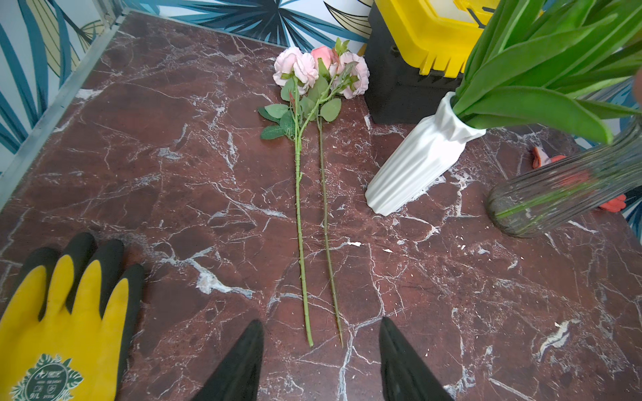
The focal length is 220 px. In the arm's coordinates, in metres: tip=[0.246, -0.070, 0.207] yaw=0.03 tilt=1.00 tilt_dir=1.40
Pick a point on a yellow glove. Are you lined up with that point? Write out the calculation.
Yellow glove: pixel (65, 339)
Where the gripper would land, going straight down: (272, 329)
Error right in the image ≈ -0.188 m
Error up in the image ≈ -0.005 m
Image right, in the arm's axes = (cos(yaw), sin(yaw)) = (cos(0.03), sin(0.03)) = (1.000, 0.030)
Image up, in the arm's axes = (-sin(yaw), cos(yaw)) = (-0.030, 1.000)
Move = error right * image right + error up * image up = -0.188 * (1.000, 0.030) + (-0.005) * (-0.030, 1.000) = (-0.188, -0.011) m
Target = tip + move = (0.246, -0.070) + (-0.188, -0.011) = (0.058, -0.081) m
Length of the move = sqrt((-0.188)^2 + (-0.011)^2) = 0.188 m
Lined up (within 0.02 m)? 0.188 >= 0.02, so no
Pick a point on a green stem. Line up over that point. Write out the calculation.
Green stem: pixel (331, 272)
Where the gripper would land, going straight down: (272, 329)
Error right in the image ≈ 0.072 m
Error up in the image ≈ 0.064 m
Image right, in the arm's axes = (cos(yaw), sin(yaw)) = (cos(0.03), sin(0.03)) = (1.000, 0.030)
Image up, in the arm's axes = (-sin(yaw), cos(yaw)) = (-0.030, 1.000)
Move = error right * image right + error up * image up = 0.072 * (1.000, 0.030) + 0.064 * (-0.030, 1.000) = (0.070, 0.066) m
Target = tip + move = (0.246, -0.070) + (0.070, 0.066) = (0.316, -0.004) m
Length of the move = sqrt(0.070^2 + 0.066^2) = 0.096 m
Already lined up (within 0.02 m)? 0.096 >= 0.02, so no
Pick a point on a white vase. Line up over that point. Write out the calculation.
White vase: pixel (431, 148)
Where the gripper would land, going straight down: (272, 329)
Error right in the image ≈ 0.136 m
Error up in the image ≈ 0.158 m
Image right, in the arm's axes = (cos(yaw), sin(yaw)) = (cos(0.03), sin(0.03)) = (1.000, 0.030)
Image up, in the arm's axes = (-sin(yaw), cos(yaw)) = (-0.030, 1.000)
Move = error right * image right + error up * image up = 0.136 * (1.000, 0.030) + 0.158 * (-0.030, 1.000) = (0.131, 0.162) m
Target = tip + move = (0.246, -0.070) + (0.131, 0.162) = (0.377, 0.092) m
Length of the move = sqrt(0.131^2 + 0.162^2) = 0.208 m
Already lined up (within 0.02 m)? 0.208 >= 0.02, so no
